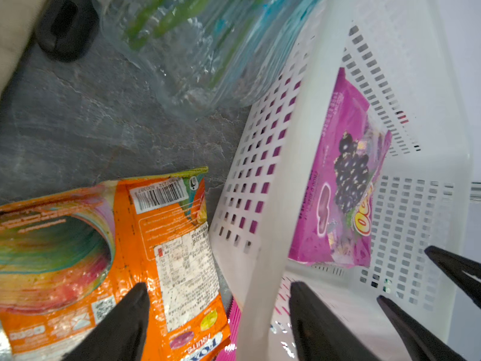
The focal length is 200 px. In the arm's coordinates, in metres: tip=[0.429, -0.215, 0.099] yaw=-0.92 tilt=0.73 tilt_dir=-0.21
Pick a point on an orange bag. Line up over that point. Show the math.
Orange bag: pixel (126, 250)
Where the gripper would land: (216, 292)
Gap right in the image: about -0.031 m
Gap up in the image: about 0.009 m
Image right, in the arm's axes = (cos(yaw), sin(yaw)) = (cos(-0.92), sin(-0.92)) = (0.606, -0.796)
Image up, in the arm's axes = (-sin(yaw), cos(yaw)) = (0.796, 0.606)
Move = gap right * image right + gap up * image up = -0.031 * (0.606, -0.796) + 0.009 * (0.796, 0.606) = (-0.012, 0.030) m
Goal = tip + move = (0.429, -0.215) + (-0.012, 0.030) = (0.417, -0.185) m
Length of the move = sqrt((-0.012)^2 + 0.030^2) = 0.032 m
Lined up to begin with (within 0.02 m)? 0.032 >= 0.02, so no
